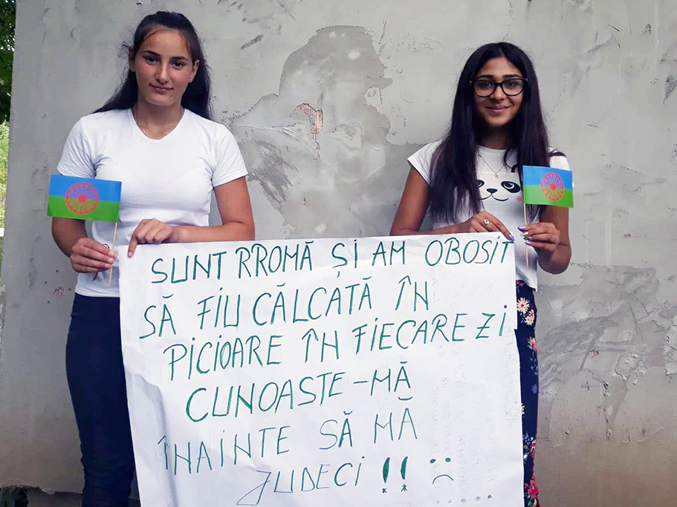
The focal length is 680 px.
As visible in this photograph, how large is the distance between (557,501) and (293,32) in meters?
2.31

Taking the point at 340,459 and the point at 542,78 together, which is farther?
the point at 542,78

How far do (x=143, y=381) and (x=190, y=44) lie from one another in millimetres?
1030

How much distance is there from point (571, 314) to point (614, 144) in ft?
2.42

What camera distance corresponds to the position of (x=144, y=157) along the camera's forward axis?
6.76ft

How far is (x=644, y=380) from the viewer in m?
2.92

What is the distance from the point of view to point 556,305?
9.55 feet

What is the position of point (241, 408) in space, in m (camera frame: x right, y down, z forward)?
(-0.29, 0.46, 2.03)

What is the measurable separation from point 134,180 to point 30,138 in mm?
1099

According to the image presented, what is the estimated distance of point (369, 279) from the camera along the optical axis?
211 cm

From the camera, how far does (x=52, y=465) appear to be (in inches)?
118

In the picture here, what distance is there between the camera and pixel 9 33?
6670 mm

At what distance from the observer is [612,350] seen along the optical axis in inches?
115

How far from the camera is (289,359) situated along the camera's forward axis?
207 cm

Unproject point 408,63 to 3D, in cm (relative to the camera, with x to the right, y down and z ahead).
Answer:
(29, -78, 282)

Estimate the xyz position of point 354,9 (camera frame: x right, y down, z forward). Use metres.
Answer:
(0.07, -1.00, 2.81)

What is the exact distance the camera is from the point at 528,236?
206 cm

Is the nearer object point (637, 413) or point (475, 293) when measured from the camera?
point (475, 293)

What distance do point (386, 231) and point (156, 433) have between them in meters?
1.31

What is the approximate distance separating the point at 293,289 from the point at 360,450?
52 centimetres
